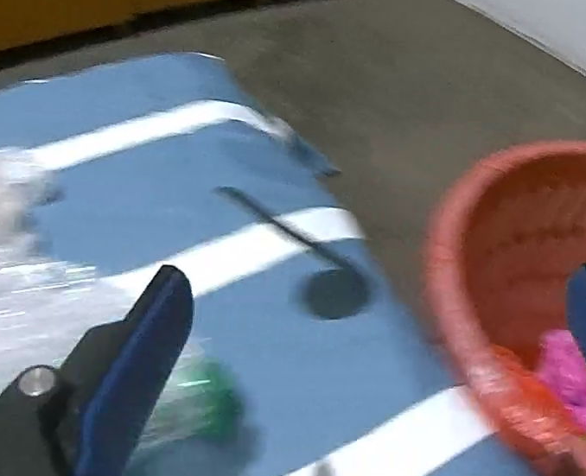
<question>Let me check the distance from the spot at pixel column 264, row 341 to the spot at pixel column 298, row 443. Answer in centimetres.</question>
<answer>5.3</answer>
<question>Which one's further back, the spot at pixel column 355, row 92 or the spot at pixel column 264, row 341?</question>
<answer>spot at pixel column 355, row 92</answer>
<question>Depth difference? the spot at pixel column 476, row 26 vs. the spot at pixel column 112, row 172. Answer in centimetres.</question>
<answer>130.1</answer>
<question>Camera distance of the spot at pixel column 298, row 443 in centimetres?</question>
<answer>20.6</answer>
